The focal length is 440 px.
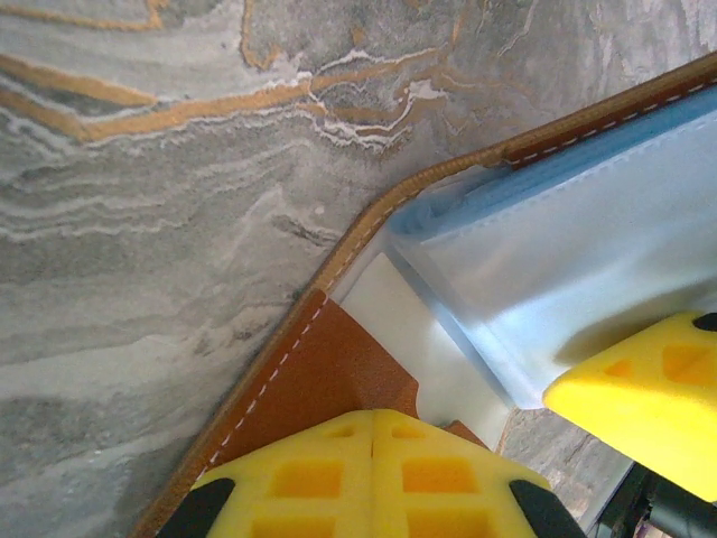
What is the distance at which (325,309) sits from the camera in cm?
7.9

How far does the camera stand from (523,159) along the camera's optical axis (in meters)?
0.094

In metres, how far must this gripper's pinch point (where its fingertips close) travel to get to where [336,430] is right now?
0.016

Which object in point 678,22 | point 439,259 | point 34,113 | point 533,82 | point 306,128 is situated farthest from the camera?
point 678,22

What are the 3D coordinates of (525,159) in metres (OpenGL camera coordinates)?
(0.035, 0.024, -0.094)

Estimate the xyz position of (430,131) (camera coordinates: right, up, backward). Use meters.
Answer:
(0.013, 0.028, -0.088)

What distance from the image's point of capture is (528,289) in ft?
0.326

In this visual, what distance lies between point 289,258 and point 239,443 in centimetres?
3.2

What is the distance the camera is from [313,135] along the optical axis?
0.070 m

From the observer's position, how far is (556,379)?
0.358 feet

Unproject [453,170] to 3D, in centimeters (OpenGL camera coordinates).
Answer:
(1.9, 2.1, -9.3)

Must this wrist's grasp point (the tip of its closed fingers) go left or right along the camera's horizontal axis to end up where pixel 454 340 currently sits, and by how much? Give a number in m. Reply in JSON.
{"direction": "right", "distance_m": 0.021}

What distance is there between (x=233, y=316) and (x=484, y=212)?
5.0 cm

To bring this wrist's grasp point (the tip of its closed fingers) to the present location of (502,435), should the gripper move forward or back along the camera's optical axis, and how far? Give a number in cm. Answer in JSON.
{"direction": "forward", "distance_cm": 5.5}

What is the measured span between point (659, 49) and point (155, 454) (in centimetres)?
20.2

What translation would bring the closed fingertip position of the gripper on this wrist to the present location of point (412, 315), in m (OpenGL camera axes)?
(0.009, 0.025, -0.003)

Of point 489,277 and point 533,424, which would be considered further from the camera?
point 533,424

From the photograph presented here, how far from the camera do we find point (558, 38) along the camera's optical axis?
0.112m

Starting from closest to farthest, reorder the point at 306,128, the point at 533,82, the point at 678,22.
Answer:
the point at 306,128 → the point at 533,82 → the point at 678,22

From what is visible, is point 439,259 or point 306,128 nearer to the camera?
point 306,128

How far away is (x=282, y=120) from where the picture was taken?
65 mm

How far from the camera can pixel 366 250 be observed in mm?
83

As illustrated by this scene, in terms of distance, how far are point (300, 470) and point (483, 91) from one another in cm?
8.4

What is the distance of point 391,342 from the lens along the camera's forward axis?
3.69 inches

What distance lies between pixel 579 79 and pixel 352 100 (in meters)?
0.086

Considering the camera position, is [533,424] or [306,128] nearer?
[306,128]

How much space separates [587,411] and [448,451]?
59 mm
